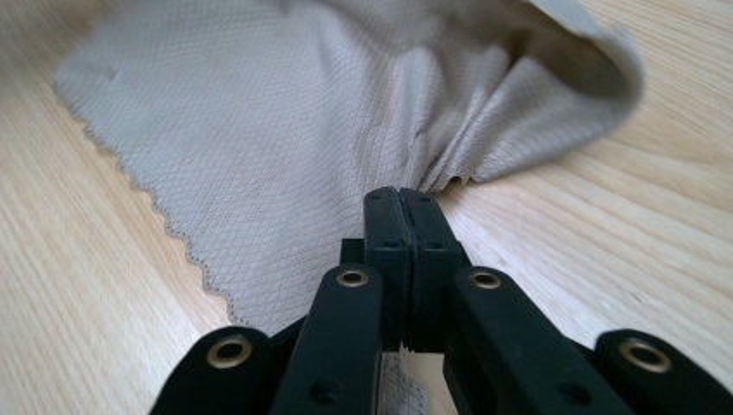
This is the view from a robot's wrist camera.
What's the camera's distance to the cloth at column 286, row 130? 151 mm or so.
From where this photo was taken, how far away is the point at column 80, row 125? Approximately 166 mm.
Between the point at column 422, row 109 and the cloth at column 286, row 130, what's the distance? My estimate is 55 mm.
